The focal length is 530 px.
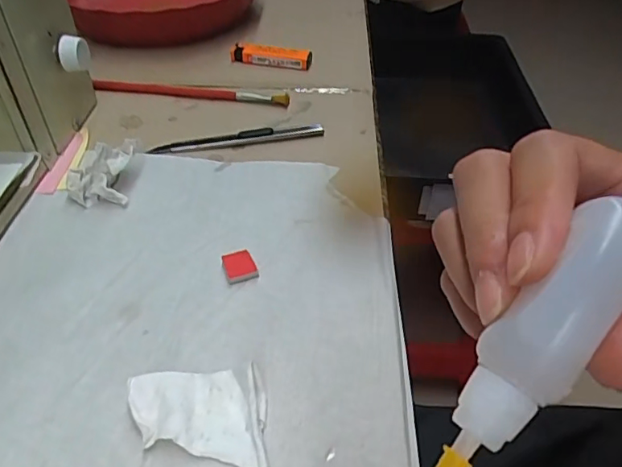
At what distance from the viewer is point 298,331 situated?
29.2cm

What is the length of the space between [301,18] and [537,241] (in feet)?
2.592

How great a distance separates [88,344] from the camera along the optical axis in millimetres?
288

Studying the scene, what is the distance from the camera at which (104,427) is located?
25.4 centimetres

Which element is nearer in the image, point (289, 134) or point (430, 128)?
point (289, 134)

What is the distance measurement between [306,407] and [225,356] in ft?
0.171

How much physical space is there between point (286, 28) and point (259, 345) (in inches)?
27.94

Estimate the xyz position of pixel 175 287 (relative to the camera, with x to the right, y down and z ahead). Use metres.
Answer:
(-0.083, 0.033, 0.320)

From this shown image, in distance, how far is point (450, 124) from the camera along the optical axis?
3.748 feet

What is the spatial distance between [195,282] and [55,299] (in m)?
0.080

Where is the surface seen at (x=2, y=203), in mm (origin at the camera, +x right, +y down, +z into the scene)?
(-202, -20, 345)

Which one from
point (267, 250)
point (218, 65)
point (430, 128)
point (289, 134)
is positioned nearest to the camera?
point (267, 250)

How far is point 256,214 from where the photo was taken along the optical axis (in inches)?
14.52

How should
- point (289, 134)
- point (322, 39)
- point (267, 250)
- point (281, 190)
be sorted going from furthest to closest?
point (322, 39) → point (289, 134) → point (281, 190) → point (267, 250)

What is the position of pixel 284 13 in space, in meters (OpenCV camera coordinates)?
(-0.043, -0.354, 0.849)

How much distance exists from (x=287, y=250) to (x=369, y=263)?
5.4cm

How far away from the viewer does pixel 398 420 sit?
25.4 cm

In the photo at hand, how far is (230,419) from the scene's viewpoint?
25.3 centimetres

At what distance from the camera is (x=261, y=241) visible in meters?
0.348

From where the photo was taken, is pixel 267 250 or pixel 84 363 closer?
pixel 84 363

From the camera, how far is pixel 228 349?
0.929 ft

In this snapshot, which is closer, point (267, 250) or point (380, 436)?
point (380, 436)

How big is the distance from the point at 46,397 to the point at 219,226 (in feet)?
0.477
